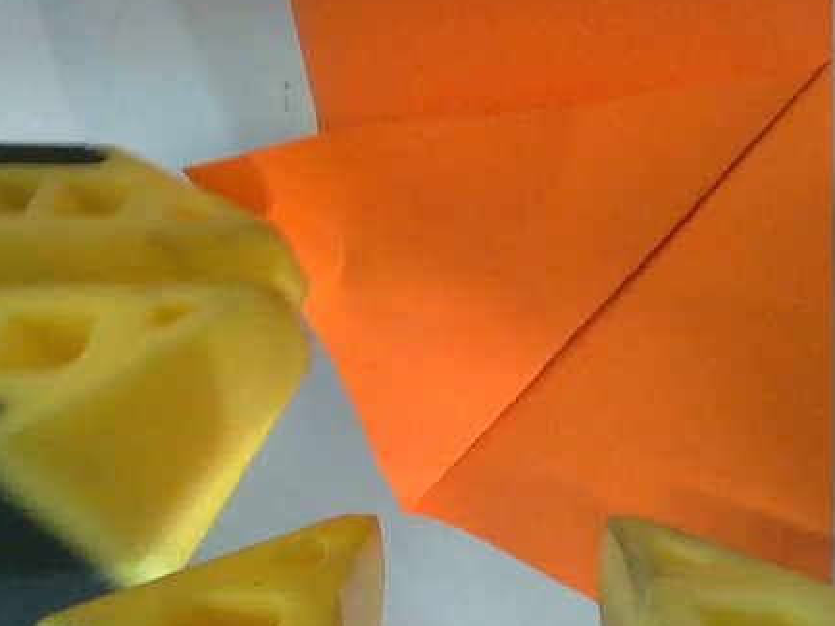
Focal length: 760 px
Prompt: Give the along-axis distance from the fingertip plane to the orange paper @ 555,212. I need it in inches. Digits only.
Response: 1.5

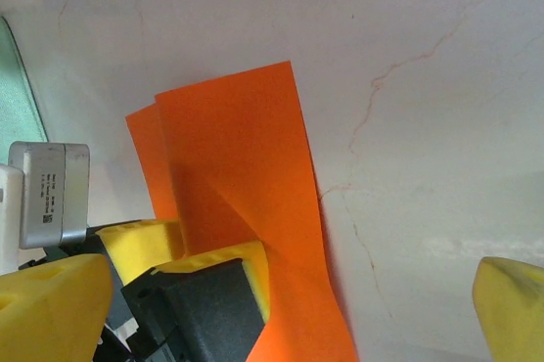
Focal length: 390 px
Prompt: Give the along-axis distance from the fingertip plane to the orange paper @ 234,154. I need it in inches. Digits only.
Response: 4.3

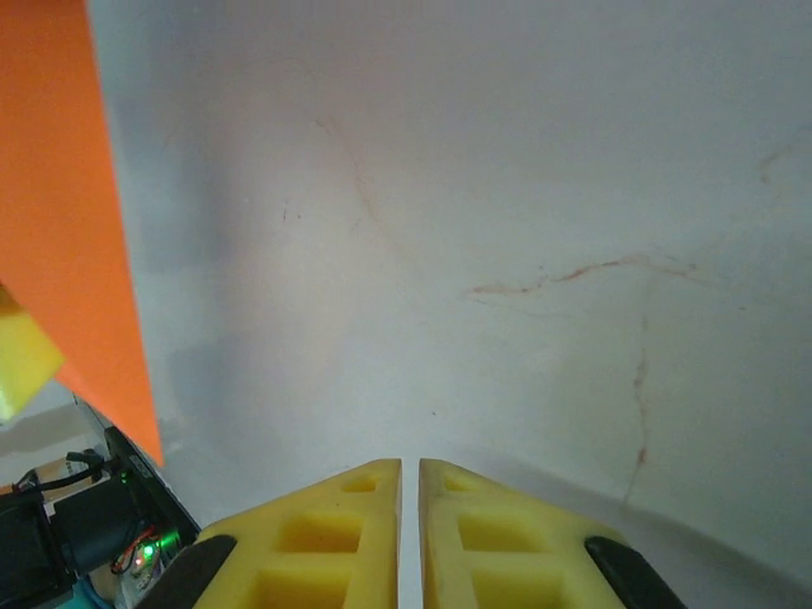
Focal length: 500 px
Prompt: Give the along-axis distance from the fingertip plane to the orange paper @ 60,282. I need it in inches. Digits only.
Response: 2.6

